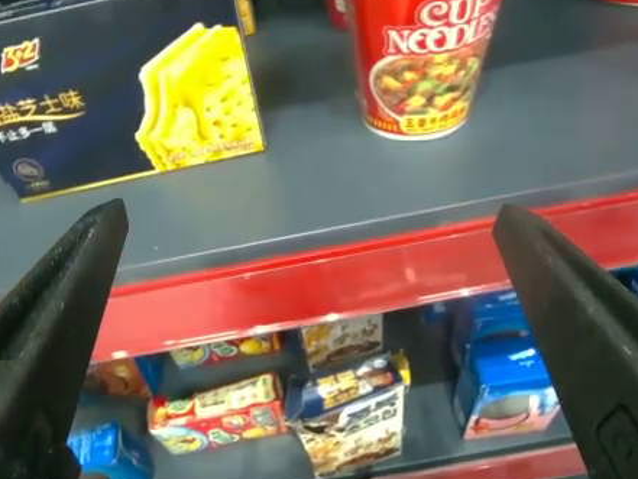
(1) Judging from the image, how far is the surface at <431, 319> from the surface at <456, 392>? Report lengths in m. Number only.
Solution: 0.112
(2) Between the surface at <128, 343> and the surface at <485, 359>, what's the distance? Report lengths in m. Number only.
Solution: 0.379
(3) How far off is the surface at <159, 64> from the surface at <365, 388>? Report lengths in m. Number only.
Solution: 0.339
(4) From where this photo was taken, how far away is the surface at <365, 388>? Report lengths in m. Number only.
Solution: 0.452
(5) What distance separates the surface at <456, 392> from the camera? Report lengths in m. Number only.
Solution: 0.558
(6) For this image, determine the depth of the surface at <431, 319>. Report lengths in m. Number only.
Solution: 0.644
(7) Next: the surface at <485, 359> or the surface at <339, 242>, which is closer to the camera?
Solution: surface at <339, 242>
